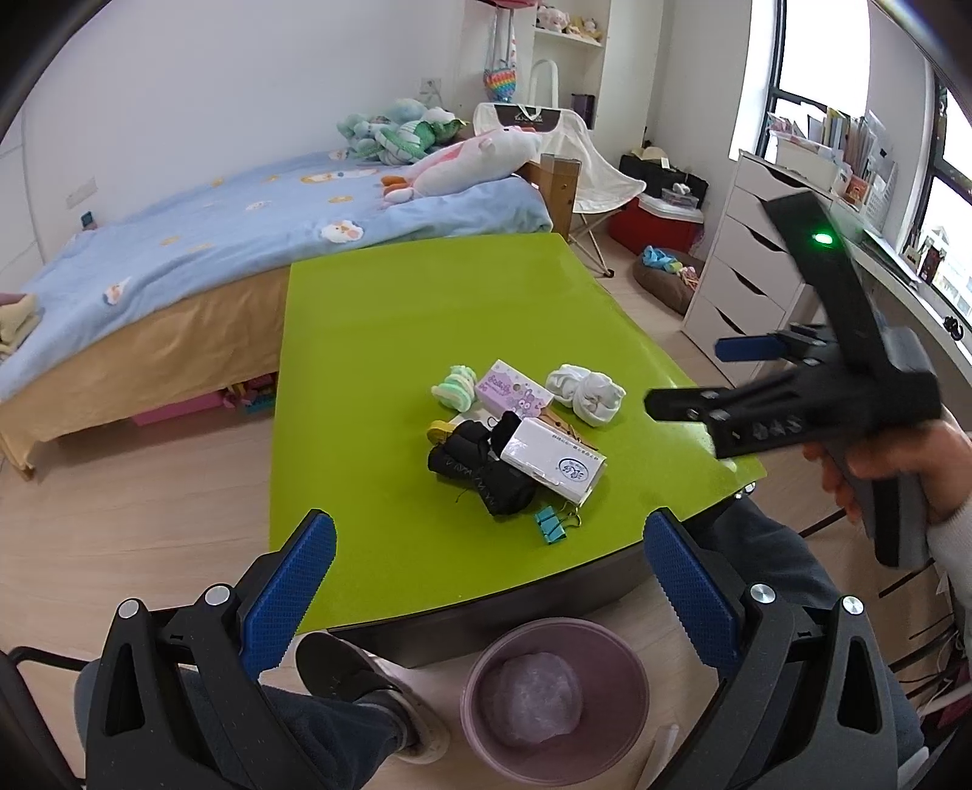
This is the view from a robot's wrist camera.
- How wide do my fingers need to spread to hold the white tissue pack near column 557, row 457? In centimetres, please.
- 3.9 cm
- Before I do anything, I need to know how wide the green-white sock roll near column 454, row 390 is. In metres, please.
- 0.041 m
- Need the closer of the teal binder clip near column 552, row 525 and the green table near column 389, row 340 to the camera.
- the teal binder clip
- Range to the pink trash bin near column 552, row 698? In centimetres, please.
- 43.9 cm
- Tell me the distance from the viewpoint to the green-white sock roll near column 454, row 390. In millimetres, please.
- 317 mm
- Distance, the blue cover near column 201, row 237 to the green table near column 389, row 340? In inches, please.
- 29.2 in
